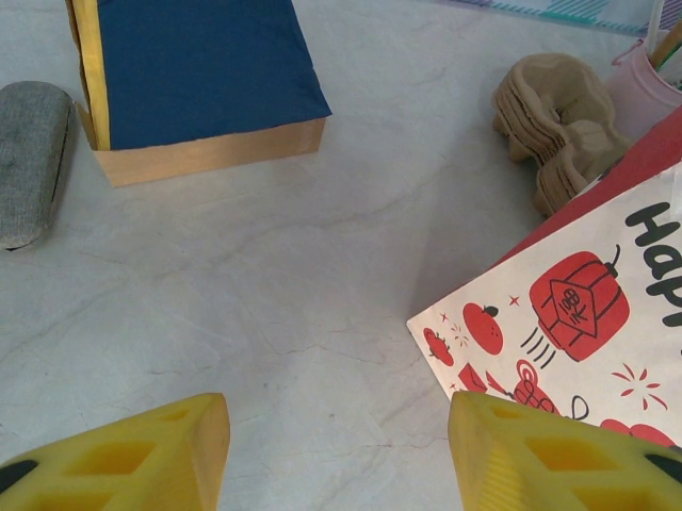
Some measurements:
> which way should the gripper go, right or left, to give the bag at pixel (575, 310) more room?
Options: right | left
left
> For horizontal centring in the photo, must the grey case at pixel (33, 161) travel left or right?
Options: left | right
right
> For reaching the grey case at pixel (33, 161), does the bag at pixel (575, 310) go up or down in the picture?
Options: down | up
up
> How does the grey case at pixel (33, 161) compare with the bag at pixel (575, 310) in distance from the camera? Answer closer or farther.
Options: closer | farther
farther
